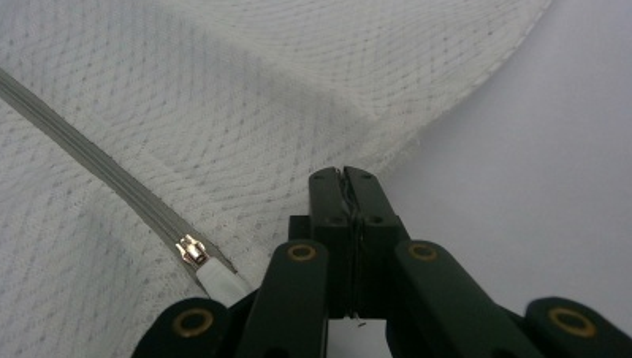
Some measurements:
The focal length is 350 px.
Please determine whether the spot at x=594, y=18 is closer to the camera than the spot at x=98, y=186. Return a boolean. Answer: False
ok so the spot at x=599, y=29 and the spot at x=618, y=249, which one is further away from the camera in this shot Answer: spot at x=599, y=29
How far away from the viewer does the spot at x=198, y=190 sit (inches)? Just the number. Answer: 5.8
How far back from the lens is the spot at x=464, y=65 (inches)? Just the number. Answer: 6.9
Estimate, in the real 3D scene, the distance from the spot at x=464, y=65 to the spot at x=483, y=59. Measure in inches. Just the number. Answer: 0.5
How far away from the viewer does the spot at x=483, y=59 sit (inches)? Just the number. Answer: 7.0
